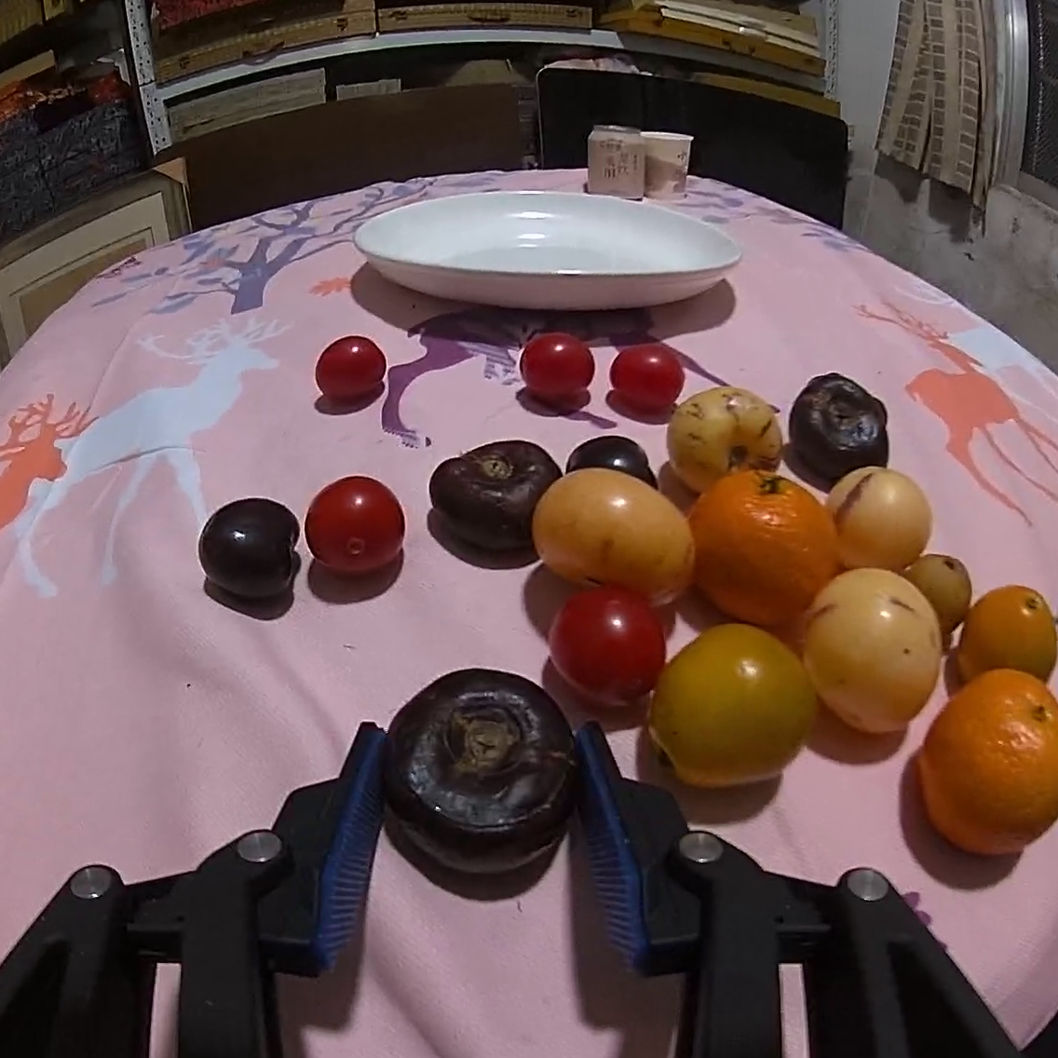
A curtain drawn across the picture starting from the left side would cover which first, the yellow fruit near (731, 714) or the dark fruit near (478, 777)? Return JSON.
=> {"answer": "the dark fruit"}
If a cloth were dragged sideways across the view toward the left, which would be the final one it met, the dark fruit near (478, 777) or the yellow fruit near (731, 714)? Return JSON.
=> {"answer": "the dark fruit"}
